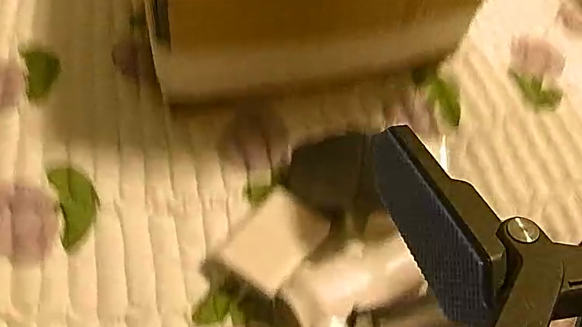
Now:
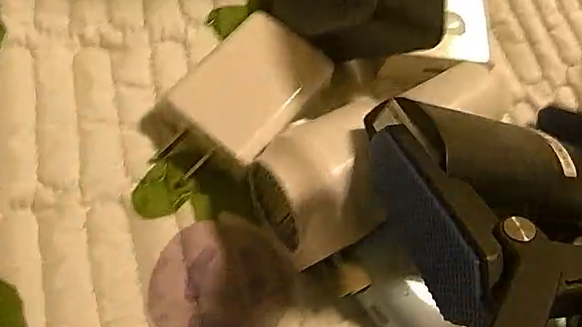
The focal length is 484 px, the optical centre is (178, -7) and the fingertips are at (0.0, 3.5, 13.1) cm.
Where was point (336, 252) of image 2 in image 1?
out of view
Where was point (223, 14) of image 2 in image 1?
[254, 189]
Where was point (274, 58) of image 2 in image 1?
[289, 221]
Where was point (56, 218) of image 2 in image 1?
[141, 326]
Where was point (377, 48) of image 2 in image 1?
[363, 210]
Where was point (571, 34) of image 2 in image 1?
[524, 180]
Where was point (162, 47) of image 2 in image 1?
[211, 212]
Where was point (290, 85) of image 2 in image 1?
[300, 240]
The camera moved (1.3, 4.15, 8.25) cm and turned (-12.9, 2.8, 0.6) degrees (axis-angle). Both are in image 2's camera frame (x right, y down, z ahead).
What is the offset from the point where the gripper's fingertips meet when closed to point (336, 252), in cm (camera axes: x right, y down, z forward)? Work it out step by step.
In image 1: out of view, so can't triangulate
Depth ≈ 12.1 cm
Right of the camera ≈ 4.6 cm
Down from the camera ≈ 7.5 cm
Offset = (right, down, depth) - fingertips = (4.6, 7.5, 12.1) - (0.0, 3.5, 13.1) = (4.6, 4.0, -1.0) cm
Between the fingers? no
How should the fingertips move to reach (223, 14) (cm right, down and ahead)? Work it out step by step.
In image 1: (254, 189)
Lens distortion: too large to triangulate
Depth ≈ 19.9 cm
Right of the camera = (x - centre x) × depth / focal length = (223 - 178) × 19.9 / 484 = 1.9 cm
Down from the camera = (y - centre y) × depth / focal length = (14 - (-7)) × 19.9 / 484 = 0.9 cm
Offset = (right, down, depth) - fingertips = (1.9, 0.9, 19.9) - (0.0, 3.5, 13.1) = (1.9, -2.6, 6.8) cm
Between the fingers? no
